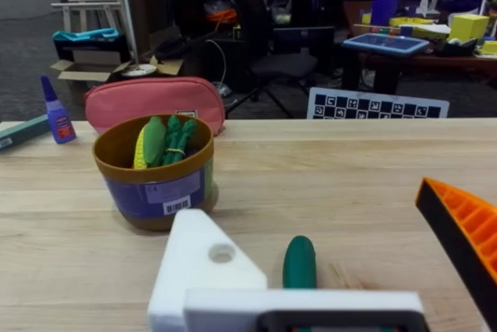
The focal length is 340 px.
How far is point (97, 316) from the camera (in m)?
0.318
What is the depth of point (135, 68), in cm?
303.5
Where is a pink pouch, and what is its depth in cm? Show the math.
Pixel: (124, 100)
Opposite edges: (85, 104), (223, 106)
Apparent size = √((223 - 85)² + (106 - 104)²) = 138 px
Physical size ≈ 23.5 cm
Depth = focal length × physical size / apparent size = 340 × 23.5 / 138 = 57.9 cm
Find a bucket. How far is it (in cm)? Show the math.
Pixel: (153, 191)
Opposite edges: (110, 192), (213, 145)
Apparent size = √((213 - 110)² + (192 - 145)²) = 113 px
Physical size ≈ 12.8 cm
Depth = focal length × physical size / apparent size = 340 × 12.8 / 113 = 38.5 cm
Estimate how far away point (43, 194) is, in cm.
47.3
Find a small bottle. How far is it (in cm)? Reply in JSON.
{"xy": [62, 130], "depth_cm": 59.3}
